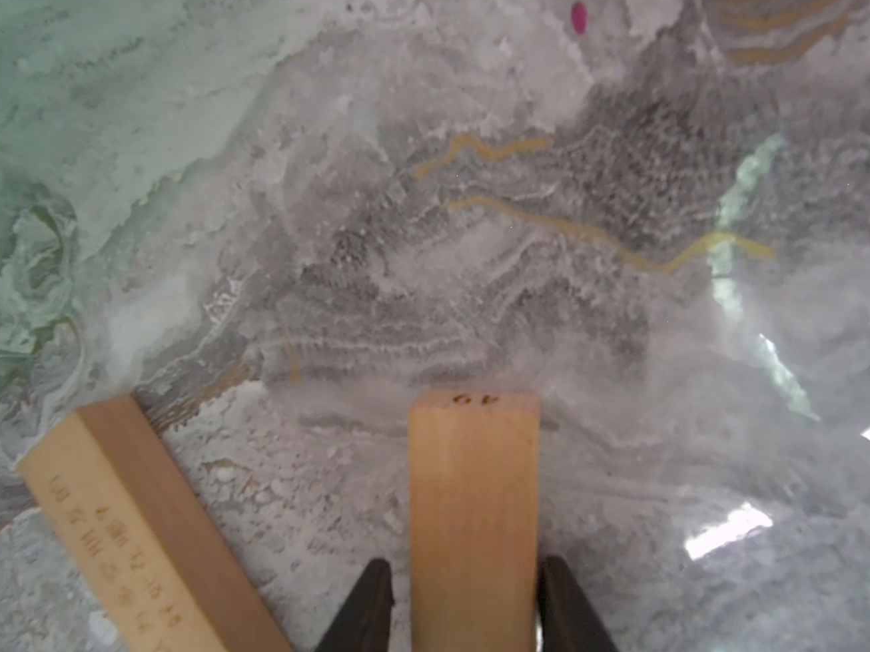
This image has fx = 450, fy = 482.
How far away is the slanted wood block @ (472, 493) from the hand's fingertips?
2.5cm from the fingertips.
